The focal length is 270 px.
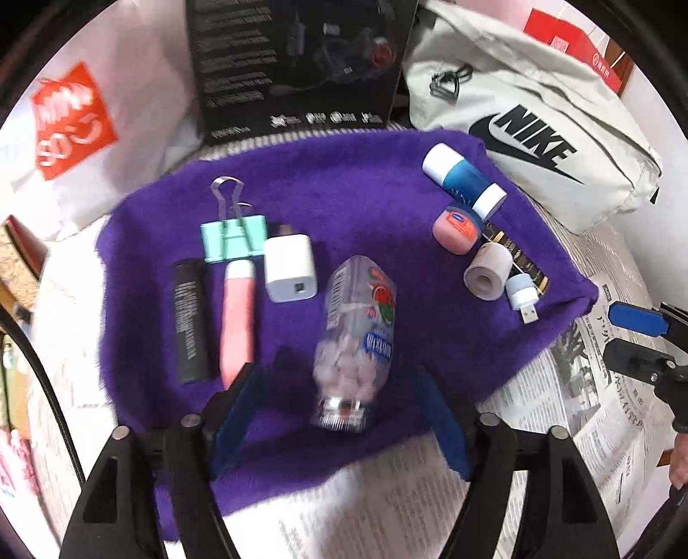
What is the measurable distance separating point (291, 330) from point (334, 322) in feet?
0.129

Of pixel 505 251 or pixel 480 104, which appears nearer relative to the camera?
pixel 505 251

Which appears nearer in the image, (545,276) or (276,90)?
(545,276)

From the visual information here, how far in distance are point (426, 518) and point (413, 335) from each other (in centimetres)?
11.7

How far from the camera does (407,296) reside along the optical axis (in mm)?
166

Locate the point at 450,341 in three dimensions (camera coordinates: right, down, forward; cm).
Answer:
(7.0, 2.7, 15.5)

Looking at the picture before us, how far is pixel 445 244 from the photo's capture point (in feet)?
0.595

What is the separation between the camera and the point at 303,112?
8.96 inches

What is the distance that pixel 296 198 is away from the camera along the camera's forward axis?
0.194 meters

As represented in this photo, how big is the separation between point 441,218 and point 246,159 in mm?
153

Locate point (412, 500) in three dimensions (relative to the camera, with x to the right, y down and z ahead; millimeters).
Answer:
(42, 116, 115)

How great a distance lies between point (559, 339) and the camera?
0.545ft

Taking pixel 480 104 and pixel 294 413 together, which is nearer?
pixel 294 413

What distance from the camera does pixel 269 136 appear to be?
0.799 ft

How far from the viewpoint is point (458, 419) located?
0.074 metres

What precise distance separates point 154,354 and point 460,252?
217 millimetres

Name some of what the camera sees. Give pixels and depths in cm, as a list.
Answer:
- white charger (288, 267): 13.7 cm
- purple towel (366, 206): 19.6 cm

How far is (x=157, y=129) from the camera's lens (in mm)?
157
